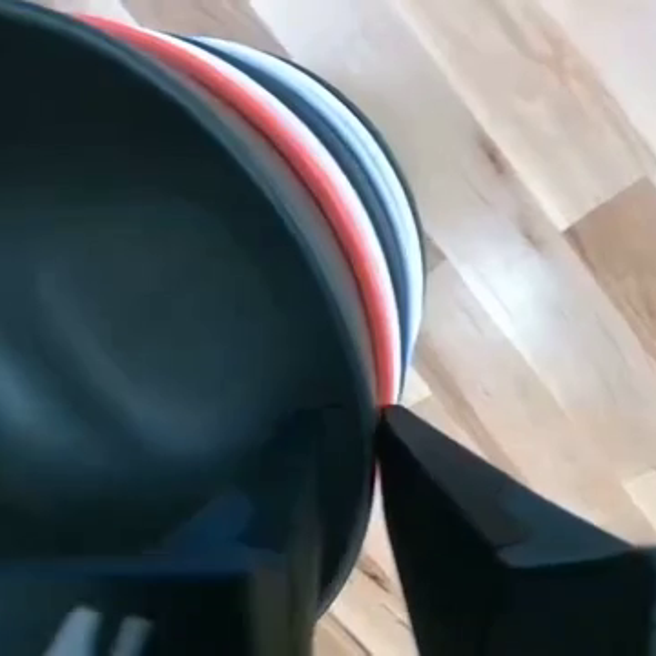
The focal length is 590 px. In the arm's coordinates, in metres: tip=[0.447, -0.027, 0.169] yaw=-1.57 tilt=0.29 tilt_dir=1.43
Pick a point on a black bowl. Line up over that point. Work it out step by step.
Black bowl: pixel (33, 312)
Spot straight below the gripper: (434, 252)
Error right in the image ≈ -0.097 m
Error up in the image ≈ 0.005 m (measured parallel to the ground, though from here the point appears below the landing spot)
Image right, in the arm's axes = (cos(yaw), sin(yaw)) = (cos(-1.57), sin(-1.57)) = (0.001, -1.000)
Image up, in the arm's axes = (-sin(yaw), cos(yaw)) = (1.000, 0.001)
Move = error right · image right + error up · image up = -0.097 · (0.001, -1.000) + 0.005 · (1.000, 0.001) = (0.005, 0.097) m
Goal = tip + move = (0.447, -0.027) + (0.005, 0.097) = (0.452, 0.070) m
Distance to move = √(0.005² + 0.097²) = 0.097 m
Lined up before moving (within 0.02 m)? 0.097 ≥ 0.02, so no
